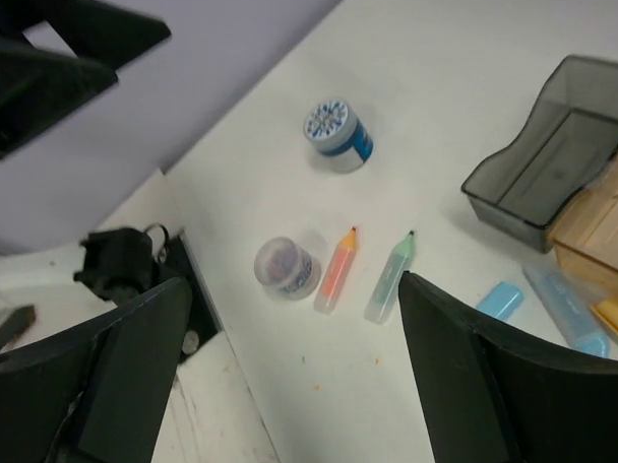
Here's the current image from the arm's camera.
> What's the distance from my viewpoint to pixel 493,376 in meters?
Around 0.073 metres.
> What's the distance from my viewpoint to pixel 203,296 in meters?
Around 0.547 metres.
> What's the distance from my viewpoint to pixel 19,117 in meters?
Around 0.222 metres.
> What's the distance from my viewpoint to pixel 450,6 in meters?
Around 0.554 metres.
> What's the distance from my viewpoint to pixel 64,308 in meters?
Around 0.704 metres.
